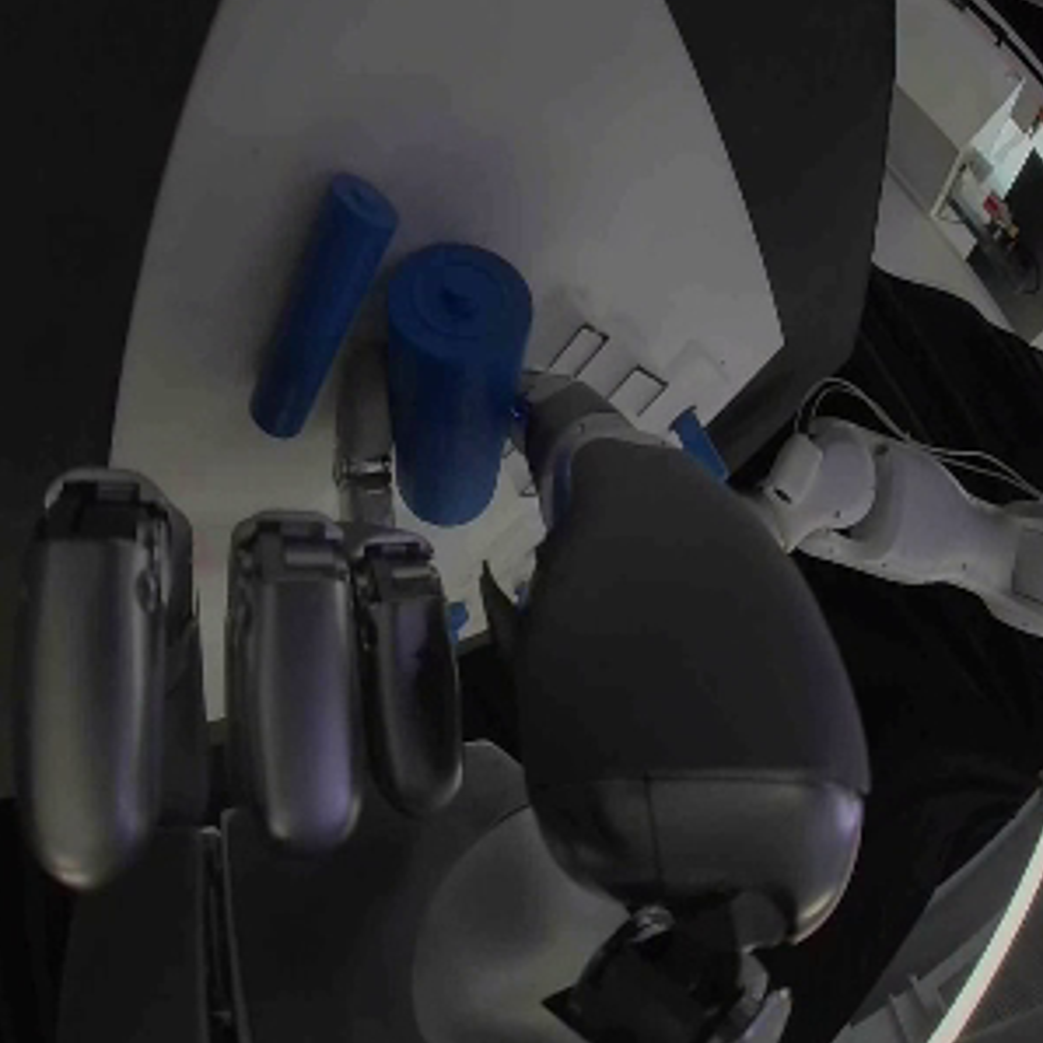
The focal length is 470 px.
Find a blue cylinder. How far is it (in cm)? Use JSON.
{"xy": [351, 229], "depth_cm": 8.0}
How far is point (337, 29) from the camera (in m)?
0.064
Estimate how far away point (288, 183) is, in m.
0.080
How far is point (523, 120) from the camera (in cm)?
9.4
